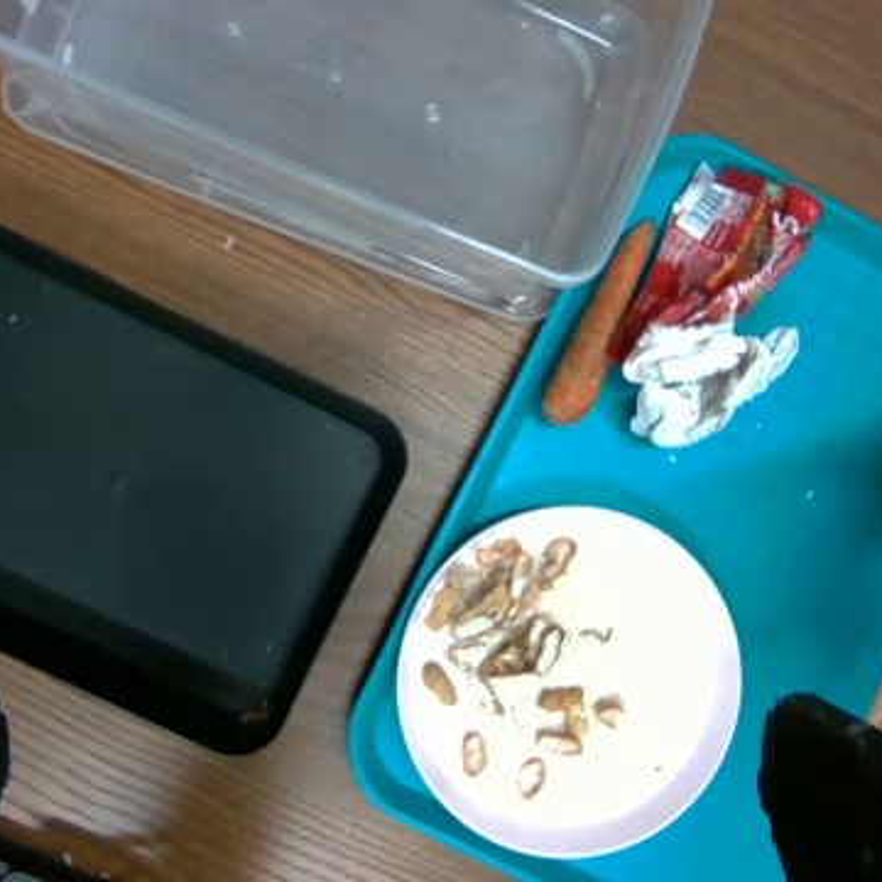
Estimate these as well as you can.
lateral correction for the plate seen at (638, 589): Right.
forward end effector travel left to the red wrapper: 14.9 inches.
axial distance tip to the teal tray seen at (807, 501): 12.7 inches.
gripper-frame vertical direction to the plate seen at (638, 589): Down.
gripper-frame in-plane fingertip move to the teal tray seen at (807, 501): Right by 9.5 inches, down by 6.2 inches.
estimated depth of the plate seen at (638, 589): 17.1 inches.
